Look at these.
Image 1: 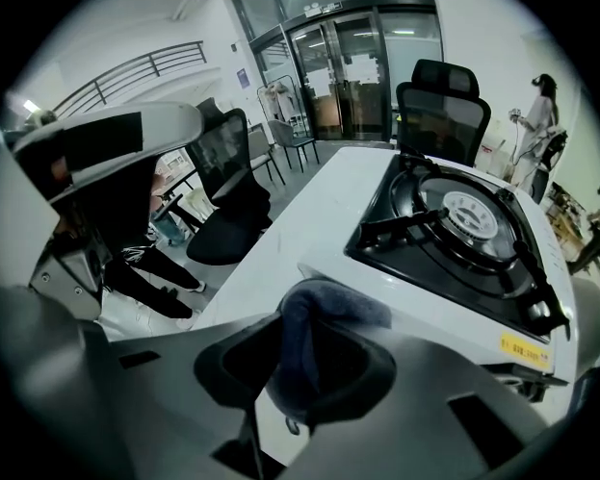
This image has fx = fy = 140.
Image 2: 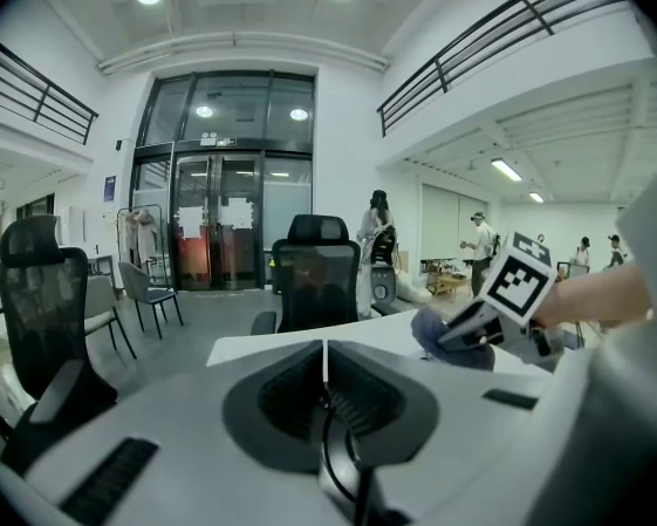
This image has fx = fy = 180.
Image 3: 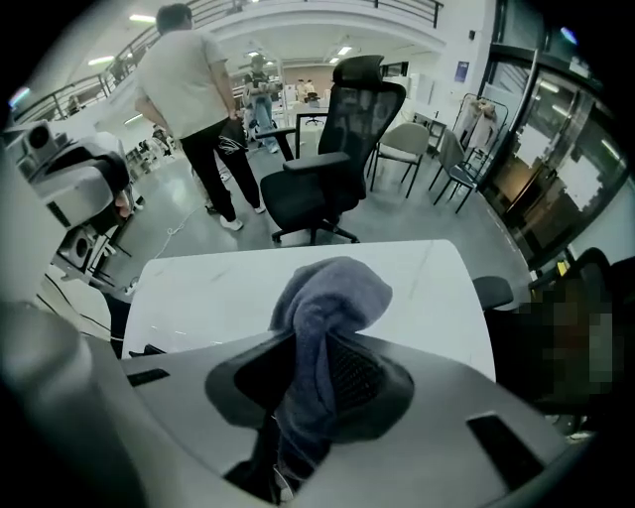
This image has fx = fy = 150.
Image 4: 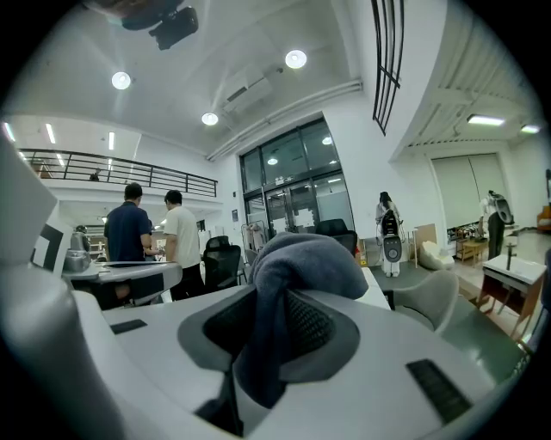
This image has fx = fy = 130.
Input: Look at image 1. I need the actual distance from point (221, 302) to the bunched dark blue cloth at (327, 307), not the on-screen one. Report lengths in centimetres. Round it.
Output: 18 cm
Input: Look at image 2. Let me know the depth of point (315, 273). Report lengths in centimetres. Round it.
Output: 99 cm
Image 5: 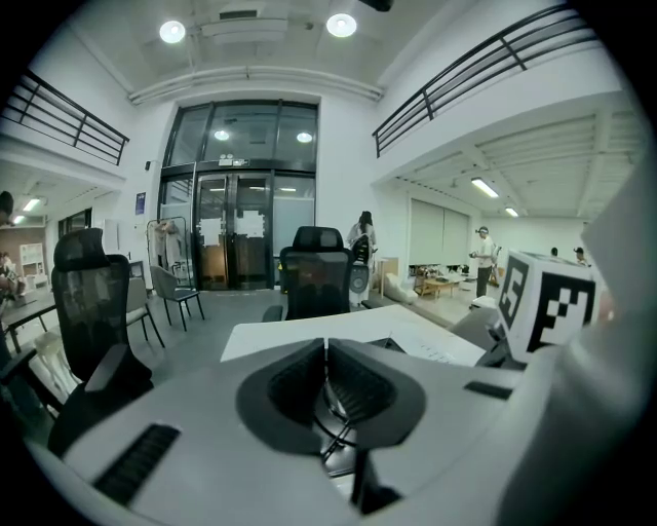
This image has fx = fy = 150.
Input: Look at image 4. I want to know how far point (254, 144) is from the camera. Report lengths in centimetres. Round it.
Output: 441 cm
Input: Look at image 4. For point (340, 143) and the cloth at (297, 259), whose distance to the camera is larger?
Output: Point (340, 143)
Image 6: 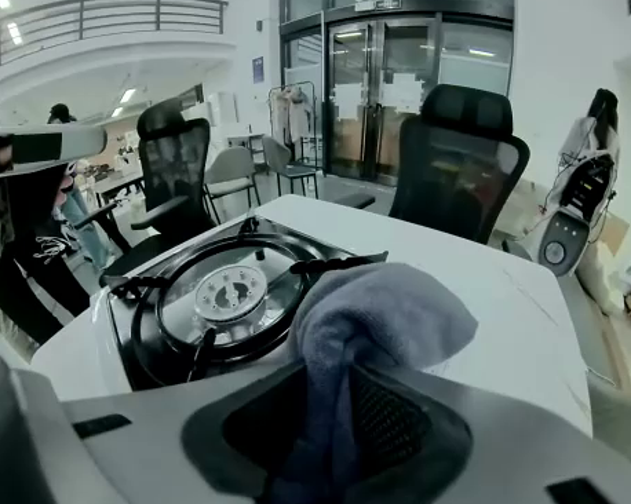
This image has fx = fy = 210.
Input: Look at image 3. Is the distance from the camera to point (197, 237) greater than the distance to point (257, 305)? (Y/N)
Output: Y
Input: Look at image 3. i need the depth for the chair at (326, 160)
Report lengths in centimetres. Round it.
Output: 45 cm
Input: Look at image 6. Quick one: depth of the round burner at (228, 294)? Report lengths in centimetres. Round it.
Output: 18 cm
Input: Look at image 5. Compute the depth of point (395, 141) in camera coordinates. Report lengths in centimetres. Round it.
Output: 244 cm
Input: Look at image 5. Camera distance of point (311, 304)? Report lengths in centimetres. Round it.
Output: 103 cm
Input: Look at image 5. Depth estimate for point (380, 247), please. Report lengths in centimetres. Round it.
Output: 344 cm
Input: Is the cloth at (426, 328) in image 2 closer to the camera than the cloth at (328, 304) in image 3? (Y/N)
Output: N
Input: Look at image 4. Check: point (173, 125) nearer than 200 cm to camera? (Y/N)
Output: N
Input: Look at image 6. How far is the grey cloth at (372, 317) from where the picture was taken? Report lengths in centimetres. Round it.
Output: 10 cm
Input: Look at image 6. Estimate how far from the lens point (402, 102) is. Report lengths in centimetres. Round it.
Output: 233 cm
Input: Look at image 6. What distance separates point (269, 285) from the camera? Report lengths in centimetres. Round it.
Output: 18 cm
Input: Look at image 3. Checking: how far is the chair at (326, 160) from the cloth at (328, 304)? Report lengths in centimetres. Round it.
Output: 50 cm
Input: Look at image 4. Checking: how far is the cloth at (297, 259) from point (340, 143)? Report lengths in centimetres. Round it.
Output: 401 cm
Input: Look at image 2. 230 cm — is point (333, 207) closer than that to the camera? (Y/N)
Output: N
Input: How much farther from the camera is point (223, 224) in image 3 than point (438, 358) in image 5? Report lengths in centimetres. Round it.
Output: 104 cm
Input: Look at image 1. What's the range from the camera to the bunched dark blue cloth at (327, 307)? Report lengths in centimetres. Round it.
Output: 9 cm
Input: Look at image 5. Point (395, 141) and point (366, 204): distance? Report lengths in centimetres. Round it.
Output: 143 cm
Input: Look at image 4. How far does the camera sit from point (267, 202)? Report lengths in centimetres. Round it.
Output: 437 cm
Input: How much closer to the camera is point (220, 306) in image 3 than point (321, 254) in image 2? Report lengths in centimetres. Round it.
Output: 80 cm
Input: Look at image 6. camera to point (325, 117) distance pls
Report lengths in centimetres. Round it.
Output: 303 cm
